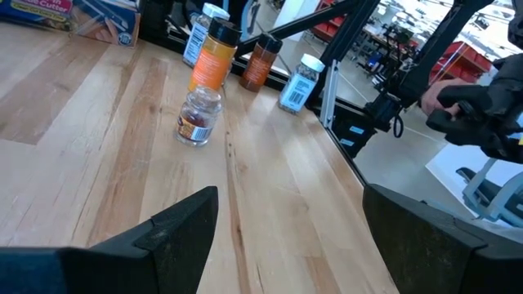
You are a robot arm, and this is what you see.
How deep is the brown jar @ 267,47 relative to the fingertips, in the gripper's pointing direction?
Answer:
41.7 cm
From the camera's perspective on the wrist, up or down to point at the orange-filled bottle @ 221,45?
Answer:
Up
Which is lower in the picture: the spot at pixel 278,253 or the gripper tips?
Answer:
The spot at pixel 278,253
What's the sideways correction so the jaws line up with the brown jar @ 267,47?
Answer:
Left 0.4 cm
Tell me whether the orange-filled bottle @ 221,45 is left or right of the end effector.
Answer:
Left
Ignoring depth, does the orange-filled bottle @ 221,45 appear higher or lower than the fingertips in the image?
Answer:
Higher
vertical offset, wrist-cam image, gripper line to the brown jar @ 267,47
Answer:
Up 6.5 cm
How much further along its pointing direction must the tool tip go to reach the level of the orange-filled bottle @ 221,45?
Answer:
29.7 cm
